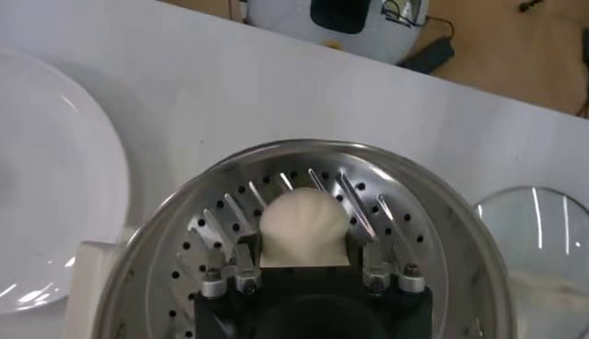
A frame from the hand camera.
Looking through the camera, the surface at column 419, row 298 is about 15 cm away.
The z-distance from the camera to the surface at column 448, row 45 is 117 cm.
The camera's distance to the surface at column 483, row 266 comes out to 23 cm.
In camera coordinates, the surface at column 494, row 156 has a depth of 45 cm.
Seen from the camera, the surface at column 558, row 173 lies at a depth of 46 cm.
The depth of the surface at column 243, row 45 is 39 cm.
